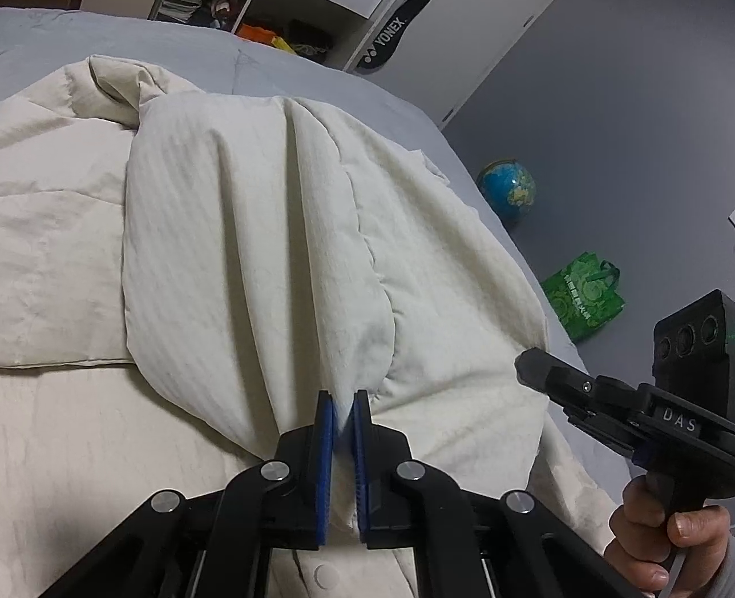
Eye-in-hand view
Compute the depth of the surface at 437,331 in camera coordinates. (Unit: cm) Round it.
That's 16 cm.
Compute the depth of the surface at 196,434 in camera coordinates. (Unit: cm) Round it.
That's 15 cm.
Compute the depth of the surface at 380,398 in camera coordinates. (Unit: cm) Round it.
That's 13 cm.
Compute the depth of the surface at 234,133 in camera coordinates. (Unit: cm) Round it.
That's 15 cm.
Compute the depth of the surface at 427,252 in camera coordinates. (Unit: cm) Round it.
That's 18 cm.
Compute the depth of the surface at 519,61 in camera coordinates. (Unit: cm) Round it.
That's 175 cm.
